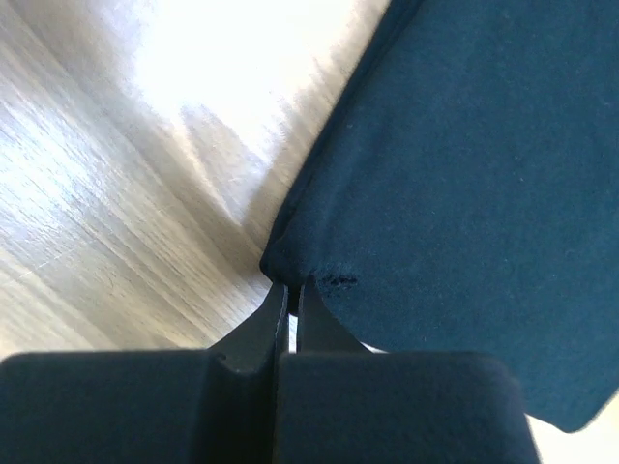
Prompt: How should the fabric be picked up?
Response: Pinch an edge and lift gently.

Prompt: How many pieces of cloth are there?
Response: There is one piece of cloth.

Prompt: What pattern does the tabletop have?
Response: It has a streaky wood grain pattern.

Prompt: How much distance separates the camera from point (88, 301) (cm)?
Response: 13.7

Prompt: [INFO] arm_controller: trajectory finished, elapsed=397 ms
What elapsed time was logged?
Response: 397 ms

